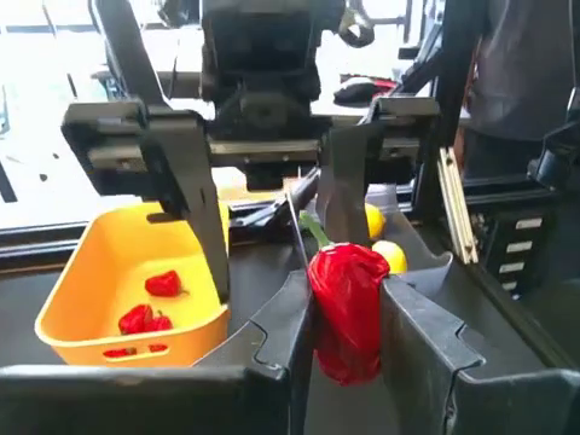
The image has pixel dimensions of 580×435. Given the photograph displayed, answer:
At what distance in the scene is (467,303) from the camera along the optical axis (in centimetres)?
41.0

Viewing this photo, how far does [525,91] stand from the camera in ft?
2.02

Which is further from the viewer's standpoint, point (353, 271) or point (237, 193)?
point (237, 193)

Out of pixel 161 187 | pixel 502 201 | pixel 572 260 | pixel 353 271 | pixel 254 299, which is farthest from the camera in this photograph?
pixel 572 260

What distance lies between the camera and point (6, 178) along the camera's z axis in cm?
181.5

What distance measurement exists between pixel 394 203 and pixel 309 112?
1.041 ft

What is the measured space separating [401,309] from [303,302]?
0.068ft

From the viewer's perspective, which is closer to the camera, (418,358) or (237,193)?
(418,358)

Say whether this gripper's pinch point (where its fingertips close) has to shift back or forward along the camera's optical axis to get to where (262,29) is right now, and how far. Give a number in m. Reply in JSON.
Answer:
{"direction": "forward", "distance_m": 0.062}

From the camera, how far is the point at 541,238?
0.60 m

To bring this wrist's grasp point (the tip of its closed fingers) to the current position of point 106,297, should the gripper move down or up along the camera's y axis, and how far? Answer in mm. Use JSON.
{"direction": "down", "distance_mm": 62}

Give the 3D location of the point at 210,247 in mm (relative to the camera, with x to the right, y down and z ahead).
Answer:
(-36, 14, 183)

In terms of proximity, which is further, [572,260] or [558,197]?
[572,260]

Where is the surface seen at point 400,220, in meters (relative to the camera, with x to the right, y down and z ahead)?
(0.131, 0.004, 0.457)

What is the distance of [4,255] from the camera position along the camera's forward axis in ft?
1.58

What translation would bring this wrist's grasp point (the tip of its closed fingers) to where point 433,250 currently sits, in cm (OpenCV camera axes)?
(16.8, 2.3, 38.6)

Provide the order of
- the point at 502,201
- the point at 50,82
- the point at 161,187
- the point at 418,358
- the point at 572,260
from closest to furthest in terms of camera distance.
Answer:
the point at 418,358
the point at 161,187
the point at 502,201
the point at 572,260
the point at 50,82

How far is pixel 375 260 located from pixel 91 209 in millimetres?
557

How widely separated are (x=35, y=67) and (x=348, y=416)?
276.3 centimetres

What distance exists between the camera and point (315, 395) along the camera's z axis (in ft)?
1.06

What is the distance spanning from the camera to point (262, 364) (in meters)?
0.06

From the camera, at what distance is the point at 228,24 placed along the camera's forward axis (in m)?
0.17

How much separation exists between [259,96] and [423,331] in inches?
5.61

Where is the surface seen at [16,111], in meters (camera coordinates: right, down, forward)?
(-1.613, -0.623, 2.393)

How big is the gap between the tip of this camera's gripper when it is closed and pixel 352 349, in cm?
1.9

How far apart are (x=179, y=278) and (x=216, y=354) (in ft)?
1.29

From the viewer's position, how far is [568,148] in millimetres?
542
